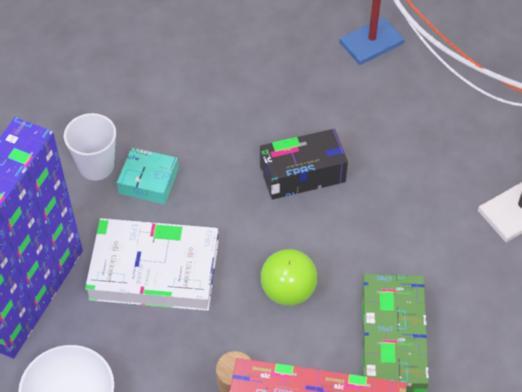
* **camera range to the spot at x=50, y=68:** 1.93 meters
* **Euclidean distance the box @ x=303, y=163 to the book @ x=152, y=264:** 0.28 meters
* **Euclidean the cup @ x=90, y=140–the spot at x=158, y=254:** 0.24 meters
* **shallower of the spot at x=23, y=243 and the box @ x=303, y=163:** the spot at x=23, y=243
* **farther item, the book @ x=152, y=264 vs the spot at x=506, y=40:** the spot at x=506, y=40
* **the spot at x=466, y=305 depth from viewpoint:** 1.67 meters
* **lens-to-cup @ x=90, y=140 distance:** 1.80 meters
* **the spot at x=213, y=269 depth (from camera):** 1.71 meters
